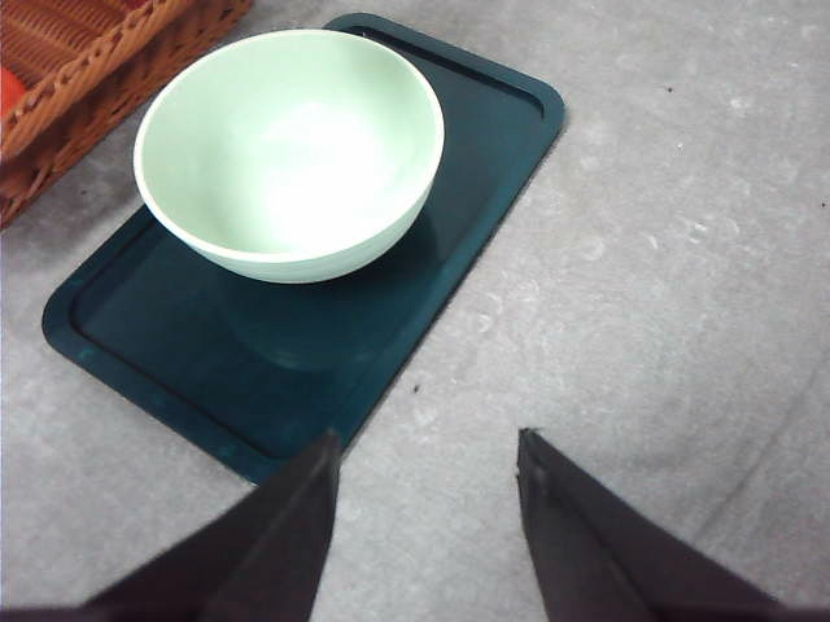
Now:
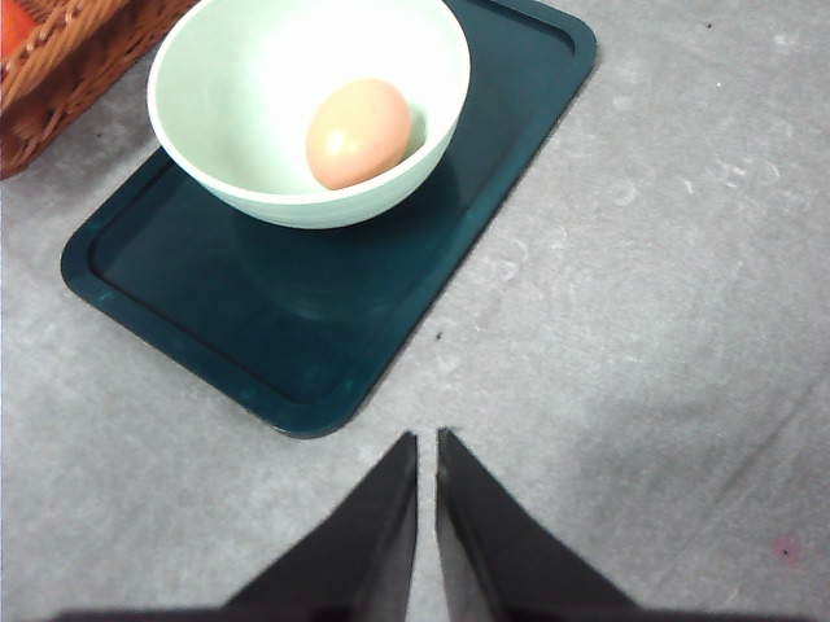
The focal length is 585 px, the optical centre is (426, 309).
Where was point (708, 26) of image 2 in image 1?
[669, 90]
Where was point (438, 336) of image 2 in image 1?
[416, 388]
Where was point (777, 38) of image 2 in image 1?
[733, 101]
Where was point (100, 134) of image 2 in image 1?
[84, 191]
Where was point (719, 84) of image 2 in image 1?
[680, 145]
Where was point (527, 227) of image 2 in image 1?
[501, 281]
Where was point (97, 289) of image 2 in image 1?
[77, 345]
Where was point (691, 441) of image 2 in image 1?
[663, 491]
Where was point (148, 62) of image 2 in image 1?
[135, 122]
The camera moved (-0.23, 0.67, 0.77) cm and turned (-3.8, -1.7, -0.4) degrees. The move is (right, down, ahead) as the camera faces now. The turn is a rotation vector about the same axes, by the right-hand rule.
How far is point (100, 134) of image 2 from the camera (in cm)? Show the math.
Match in image 1: (84, 191)
Lens distortion: small
Without the rotation = (84, 191) rotated by (3.8, 1.7, 0.4) degrees = (103, 150)
Parallax in y = 150 − 134 = 16 px
Pixels from centre = 150 − 309 = -159 px
Depth = (focal length × move down − pixels from centre × move ahead) / parallax = (585 × 0.67 − (-159) × 0.77) / 16 = (391.95 − (-122.43)) / 16 = 514.38 / 16 = 32.1 cm
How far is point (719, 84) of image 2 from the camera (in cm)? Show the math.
Match in image 1: (680, 145)
Lens distortion: small
Without the rotation = (680, 145) rotated by (3.8, 1.7, 0.4) degrees = (708, 102)
Parallax in y = 102 − 84 = 18 px
Pixels from centre = 102 − 309 = -207 px
Depth = (focal length × move down − pixels from centre × move ahead) / parallax = (585 × 0.67 − (-207) × 0.77) / 18 = (391.95 − (-159.39)) / 18 = 551.34 / 18 = 30.6 cm
